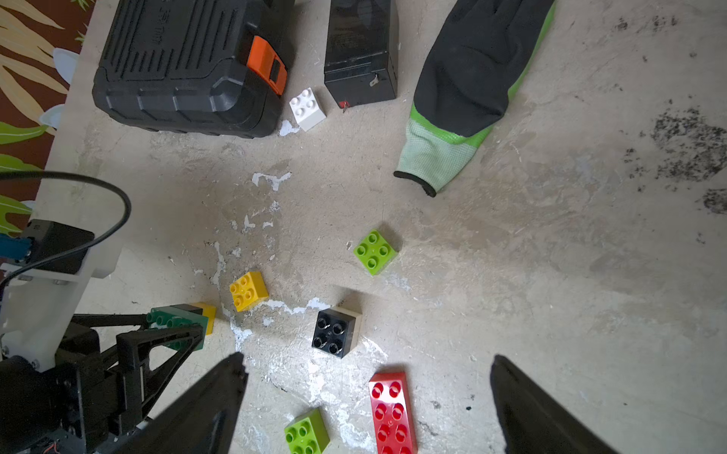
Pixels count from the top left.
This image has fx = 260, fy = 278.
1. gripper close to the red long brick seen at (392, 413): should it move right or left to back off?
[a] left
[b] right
[a]
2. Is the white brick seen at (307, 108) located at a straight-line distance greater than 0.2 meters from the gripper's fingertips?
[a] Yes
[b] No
[a]
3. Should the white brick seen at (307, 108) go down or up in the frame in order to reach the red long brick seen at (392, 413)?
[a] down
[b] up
[a]
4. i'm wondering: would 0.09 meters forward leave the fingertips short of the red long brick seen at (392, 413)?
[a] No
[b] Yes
[a]
